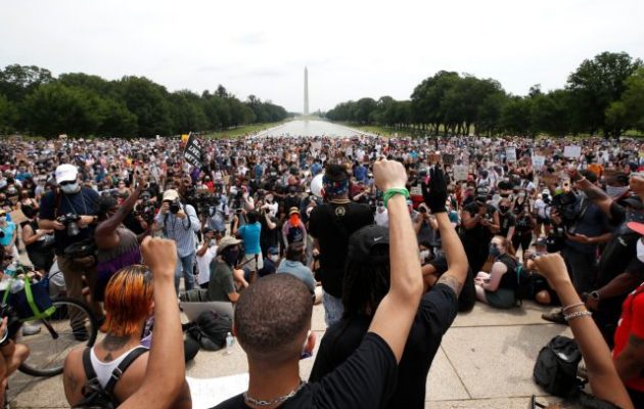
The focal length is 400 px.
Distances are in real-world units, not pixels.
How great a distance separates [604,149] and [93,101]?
238ft

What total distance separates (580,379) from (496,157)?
2447 cm

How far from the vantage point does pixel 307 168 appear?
968 inches

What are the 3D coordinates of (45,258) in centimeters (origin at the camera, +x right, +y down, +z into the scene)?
(-525, 102, 760)

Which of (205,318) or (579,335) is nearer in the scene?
(579,335)

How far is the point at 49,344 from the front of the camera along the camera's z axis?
502cm

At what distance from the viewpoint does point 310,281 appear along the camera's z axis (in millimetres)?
5598

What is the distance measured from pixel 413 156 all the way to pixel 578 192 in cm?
1812

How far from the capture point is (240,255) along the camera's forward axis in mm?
7105

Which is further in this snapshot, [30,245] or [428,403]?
[30,245]

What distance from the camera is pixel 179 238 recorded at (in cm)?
657

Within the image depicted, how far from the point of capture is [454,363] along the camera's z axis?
4.58 meters

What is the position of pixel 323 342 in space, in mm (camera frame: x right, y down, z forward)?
(7, 586, 1704)

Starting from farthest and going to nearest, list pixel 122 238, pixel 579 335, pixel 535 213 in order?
pixel 535 213, pixel 122 238, pixel 579 335

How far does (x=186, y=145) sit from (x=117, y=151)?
102 feet

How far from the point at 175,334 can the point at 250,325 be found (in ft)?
1.48

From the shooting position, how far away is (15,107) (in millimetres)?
71812

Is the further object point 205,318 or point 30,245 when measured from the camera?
point 30,245

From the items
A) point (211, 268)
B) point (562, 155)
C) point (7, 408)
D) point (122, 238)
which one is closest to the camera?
point (7, 408)

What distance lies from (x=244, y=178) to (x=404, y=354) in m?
12.2

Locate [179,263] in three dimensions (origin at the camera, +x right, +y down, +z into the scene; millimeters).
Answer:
(-2360, 973, 6621)

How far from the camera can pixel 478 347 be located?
4.91m

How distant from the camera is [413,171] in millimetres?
15586
